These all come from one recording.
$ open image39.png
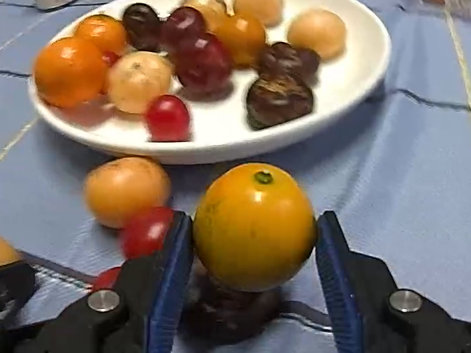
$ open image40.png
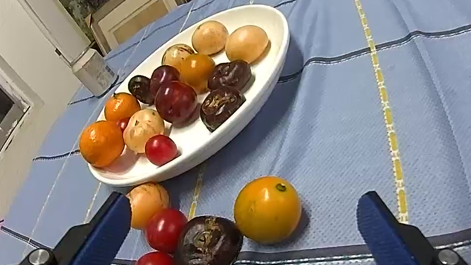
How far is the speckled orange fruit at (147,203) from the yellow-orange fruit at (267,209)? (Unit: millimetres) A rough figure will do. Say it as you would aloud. One hundred two millimetres
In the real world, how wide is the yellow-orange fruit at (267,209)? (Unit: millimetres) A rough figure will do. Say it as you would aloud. Thirty-eight millimetres
